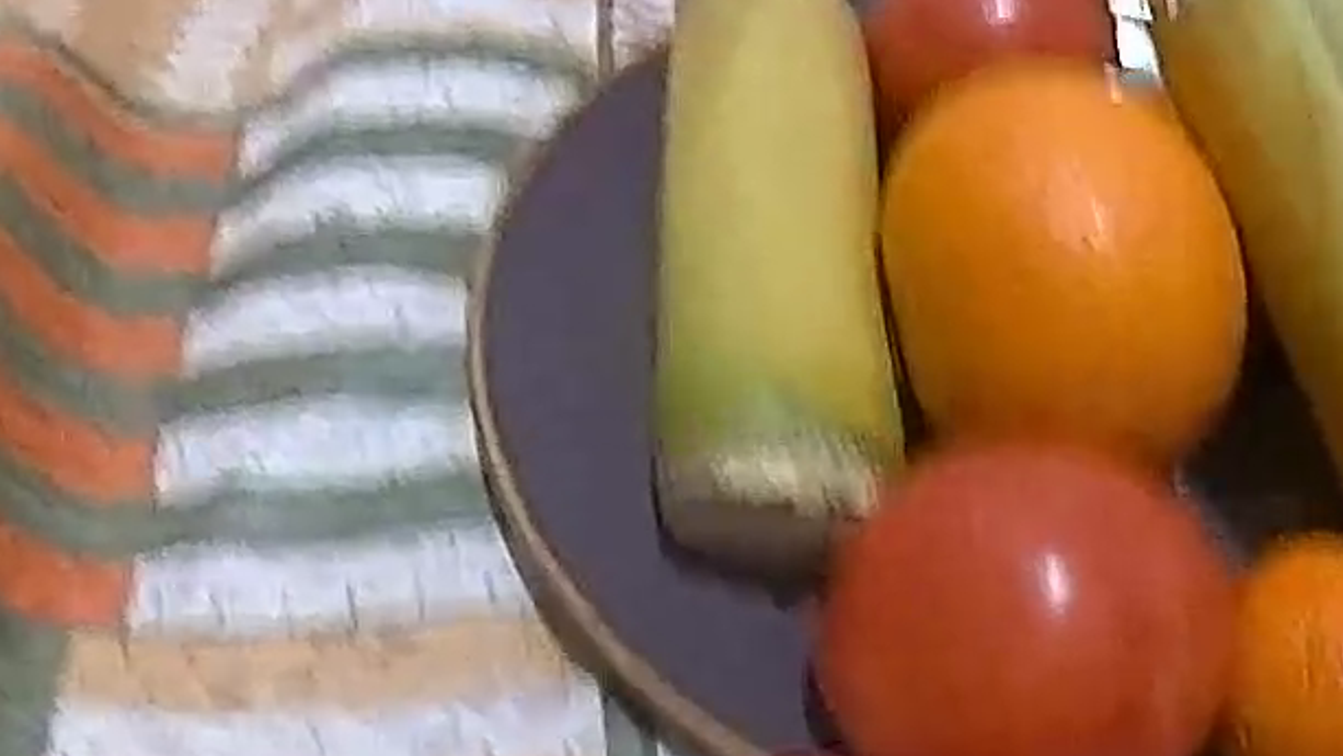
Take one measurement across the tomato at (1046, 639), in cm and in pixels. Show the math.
Real span ≈ 4.9 cm
Edge pixels: (823, 609), (1227, 664)
Span in the image = sqrt((1227 - 823)^2 + (664 - 609)^2) = 408 px
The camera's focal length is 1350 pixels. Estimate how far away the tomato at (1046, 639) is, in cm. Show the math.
Depth = focal length * real span / span in the image = 1350 * 4.9 / 408 = 16.2 cm
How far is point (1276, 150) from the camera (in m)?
0.172
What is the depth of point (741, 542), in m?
0.186
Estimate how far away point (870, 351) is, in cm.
18.9
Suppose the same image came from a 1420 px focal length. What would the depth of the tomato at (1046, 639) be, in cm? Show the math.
Depth = focal length * real span / span in the image = 1420 * 4.9 / 408 = 17.1 cm
